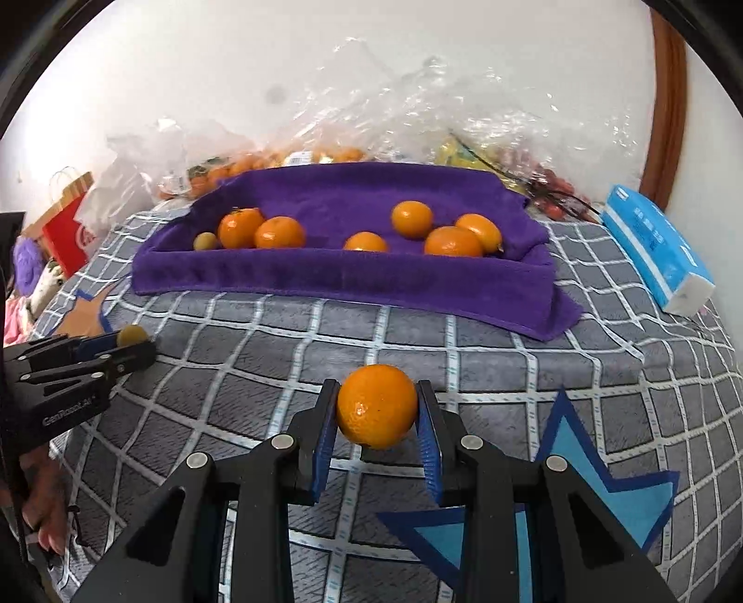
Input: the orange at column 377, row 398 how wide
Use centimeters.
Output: About 2.9 centimeters.
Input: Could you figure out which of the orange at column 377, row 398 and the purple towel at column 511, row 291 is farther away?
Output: The purple towel.
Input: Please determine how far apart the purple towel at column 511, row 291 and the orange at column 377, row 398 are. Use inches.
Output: About 4.5 inches.
